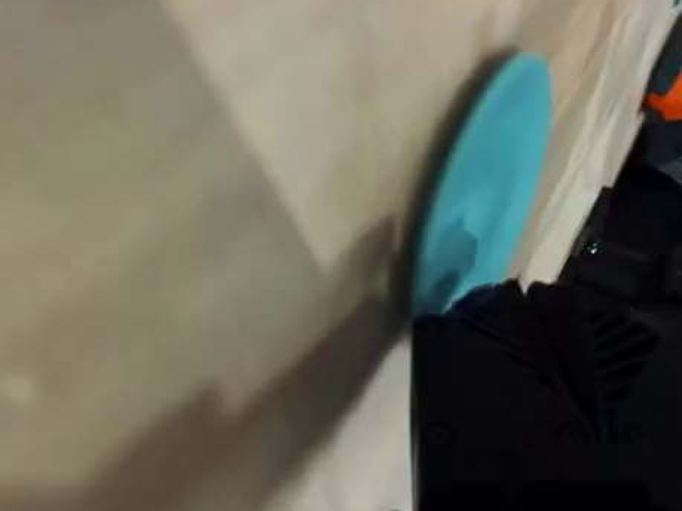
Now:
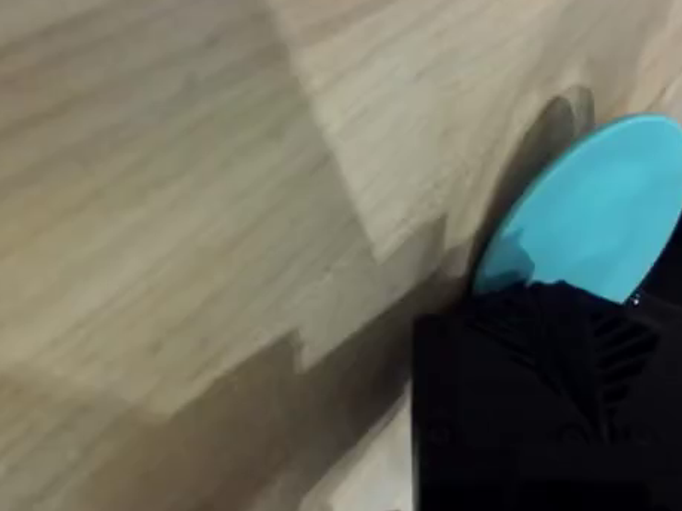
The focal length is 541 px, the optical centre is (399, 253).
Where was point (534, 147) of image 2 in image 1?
[470, 104]
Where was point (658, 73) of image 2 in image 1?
[599, 14]
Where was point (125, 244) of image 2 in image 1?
out of view
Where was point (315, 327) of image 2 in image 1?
[222, 345]
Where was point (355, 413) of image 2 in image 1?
[296, 426]
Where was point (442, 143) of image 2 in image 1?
[356, 108]
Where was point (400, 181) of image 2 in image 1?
[308, 159]
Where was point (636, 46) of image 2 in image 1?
out of view
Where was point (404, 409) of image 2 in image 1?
[357, 408]
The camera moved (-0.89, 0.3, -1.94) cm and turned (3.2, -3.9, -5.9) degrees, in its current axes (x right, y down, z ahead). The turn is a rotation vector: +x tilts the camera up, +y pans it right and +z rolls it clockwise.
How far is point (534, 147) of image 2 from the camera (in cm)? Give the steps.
Same point in image 1: (470, 104)
Lens distortion: small
Without the rotation = (470, 104) rotated by (-3.2, 3.9, 5.9) degrees = (520, 144)
Shift in x = 520 - 534 = -14 px
Pixels from centre = 520 - 399 = 121 px
Depth = (focal length * move right - pixels from centre * move ahead) / shift = (541 * (-0.89) - 121 * (-1.94)) / (-14) = (-481.49 - (-234.74)) / (-14) = -246.75 / (-14) = 17.6 cm
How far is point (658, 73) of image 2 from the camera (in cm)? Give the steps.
Same point in image 1: (599, 14)
Lens distortion: small
Without the rotation = (599, 14) rotated by (-3.2, 3.9, 5.9) degrees = (659, 67)
Shift in y = 67 - 73 = -6 px, too small to triangulate
Depth by eye ~ 31.0 cm
